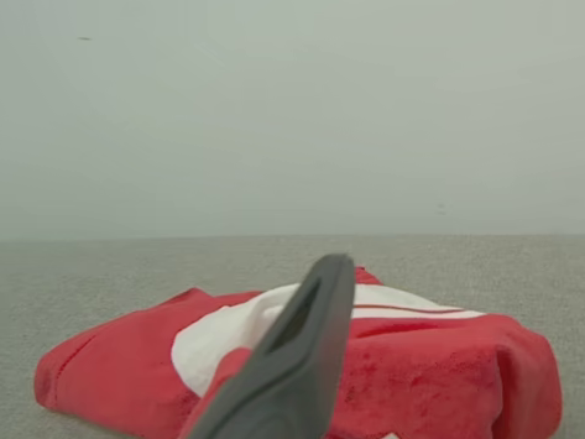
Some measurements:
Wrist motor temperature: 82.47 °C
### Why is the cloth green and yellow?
It isn't green and yellow; the cloth is red and white.

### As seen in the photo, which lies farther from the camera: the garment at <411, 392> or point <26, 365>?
Point <26, 365>

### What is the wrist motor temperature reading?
82.47 °C

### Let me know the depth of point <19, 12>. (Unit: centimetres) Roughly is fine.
78 cm

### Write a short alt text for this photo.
A crumpled piece of cloth lies on a grey surface in front of a pale wall, with a dark gripper part in the foreground.

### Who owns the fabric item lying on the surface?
I can't tell from the photo who owns it.

